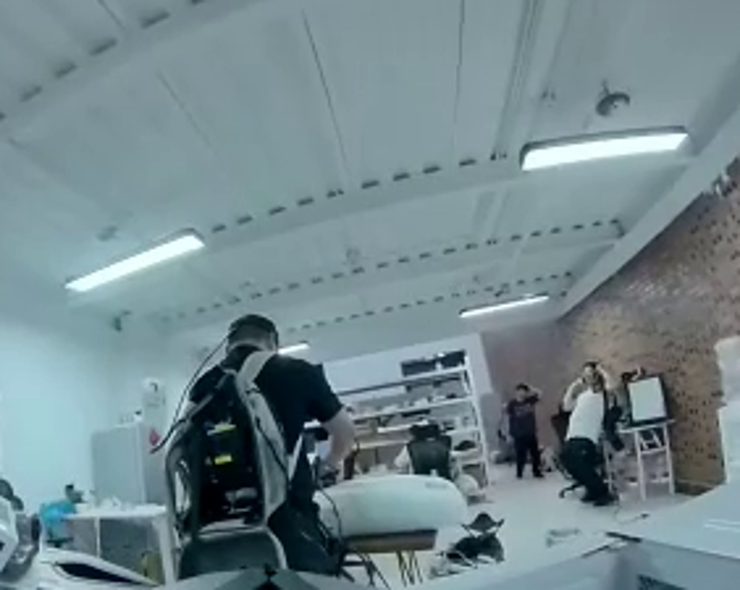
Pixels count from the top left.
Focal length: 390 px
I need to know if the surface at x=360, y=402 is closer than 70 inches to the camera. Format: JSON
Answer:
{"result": false}
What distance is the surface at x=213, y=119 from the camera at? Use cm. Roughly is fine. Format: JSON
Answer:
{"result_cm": 218}
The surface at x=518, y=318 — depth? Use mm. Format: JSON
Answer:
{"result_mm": 4669}
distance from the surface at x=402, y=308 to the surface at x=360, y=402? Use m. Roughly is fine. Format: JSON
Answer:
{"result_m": 1.12}
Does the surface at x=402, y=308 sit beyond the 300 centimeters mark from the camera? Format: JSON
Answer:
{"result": true}
